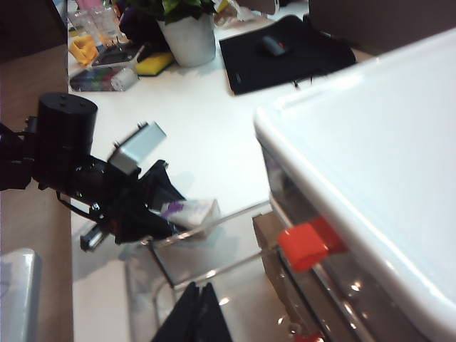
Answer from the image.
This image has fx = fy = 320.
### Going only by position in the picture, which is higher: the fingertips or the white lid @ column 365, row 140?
the white lid @ column 365, row 140

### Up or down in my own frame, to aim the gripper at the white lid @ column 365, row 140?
up

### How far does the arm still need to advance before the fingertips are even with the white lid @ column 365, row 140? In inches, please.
2.2 inches

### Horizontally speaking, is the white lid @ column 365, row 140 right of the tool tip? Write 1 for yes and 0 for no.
1

